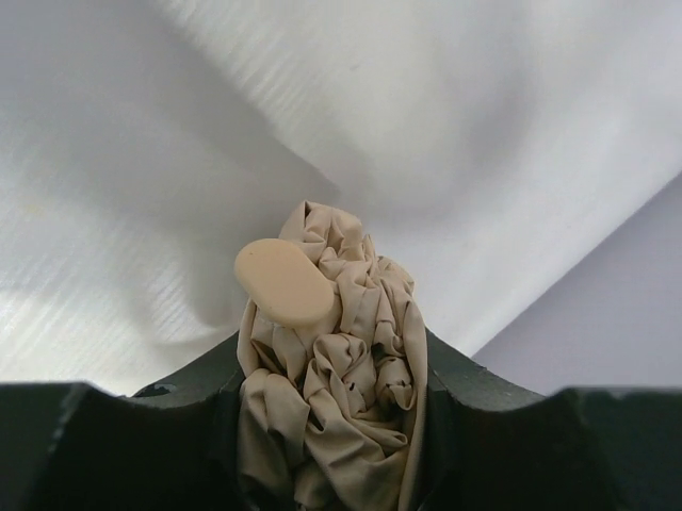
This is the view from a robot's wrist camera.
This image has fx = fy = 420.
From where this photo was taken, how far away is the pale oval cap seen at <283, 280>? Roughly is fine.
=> 9 centimetres.
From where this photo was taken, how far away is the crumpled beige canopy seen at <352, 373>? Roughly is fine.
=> 9 centimetres.
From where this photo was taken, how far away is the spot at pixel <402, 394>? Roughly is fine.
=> 9 centimetres.
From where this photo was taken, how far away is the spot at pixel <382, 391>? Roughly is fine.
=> 9 centimetres.
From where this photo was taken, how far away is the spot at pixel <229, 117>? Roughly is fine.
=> 13 centimetres.
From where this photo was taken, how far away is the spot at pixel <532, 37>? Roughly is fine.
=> 19 centimetres.
